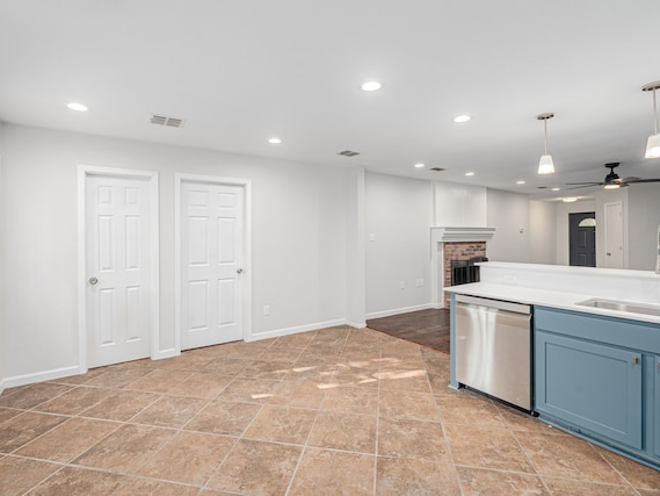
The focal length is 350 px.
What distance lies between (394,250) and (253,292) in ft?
8.75

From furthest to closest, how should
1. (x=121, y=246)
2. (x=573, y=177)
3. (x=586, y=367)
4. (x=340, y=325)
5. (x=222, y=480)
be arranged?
(x=573, y=177) > (x=340, y=325) > (x=121, y=246) > (x=586, y=367) > (x=222, y=480)

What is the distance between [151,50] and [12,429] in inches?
106

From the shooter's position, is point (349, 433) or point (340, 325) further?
point (340, 325)

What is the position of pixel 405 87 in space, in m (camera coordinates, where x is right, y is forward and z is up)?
(0.52, 2.51, 1.12)

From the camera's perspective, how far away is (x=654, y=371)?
208 cm

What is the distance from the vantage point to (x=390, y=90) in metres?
2.53

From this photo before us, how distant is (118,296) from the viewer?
3.63m

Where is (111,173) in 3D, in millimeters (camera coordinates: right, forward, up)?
(-2237, 3530, 762)

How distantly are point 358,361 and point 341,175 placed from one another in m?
2.72

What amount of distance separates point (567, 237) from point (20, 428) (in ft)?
37.8

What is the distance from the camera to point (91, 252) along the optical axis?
346 cm

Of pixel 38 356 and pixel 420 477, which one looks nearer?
pixel 420 477

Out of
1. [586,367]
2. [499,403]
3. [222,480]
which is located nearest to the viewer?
[222,480]

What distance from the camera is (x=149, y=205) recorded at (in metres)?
3.77

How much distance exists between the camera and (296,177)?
4.82m

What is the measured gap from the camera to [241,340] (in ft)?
14.6

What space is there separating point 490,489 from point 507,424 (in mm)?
788

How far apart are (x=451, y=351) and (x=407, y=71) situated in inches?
89.6

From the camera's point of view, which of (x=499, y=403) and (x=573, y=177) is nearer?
(x=499, y=403)

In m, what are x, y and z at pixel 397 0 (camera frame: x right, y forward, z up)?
(0.30, 1.60, 1.11)

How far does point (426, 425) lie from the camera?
2520 mm

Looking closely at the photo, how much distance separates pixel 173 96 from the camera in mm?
2608
